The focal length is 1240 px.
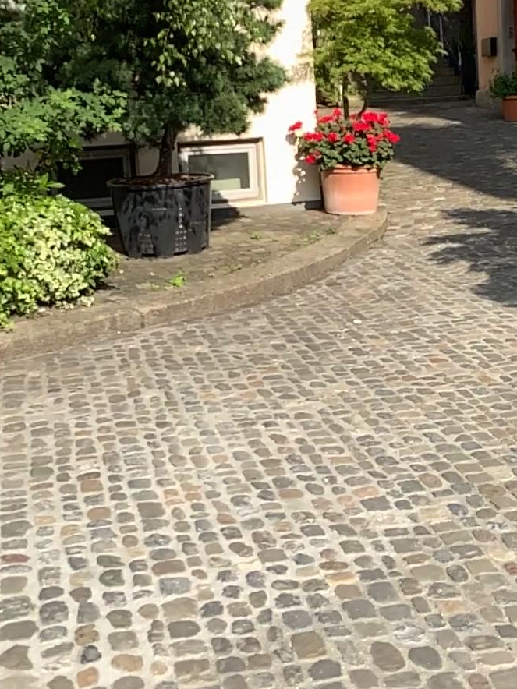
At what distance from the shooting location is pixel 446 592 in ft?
11.4

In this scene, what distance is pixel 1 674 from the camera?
317 cm

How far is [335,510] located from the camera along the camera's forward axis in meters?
4.13

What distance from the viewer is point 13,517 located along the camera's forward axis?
4.24 metres

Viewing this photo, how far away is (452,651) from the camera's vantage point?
3152mm

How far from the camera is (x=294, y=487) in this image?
438cm

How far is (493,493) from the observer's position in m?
4.19
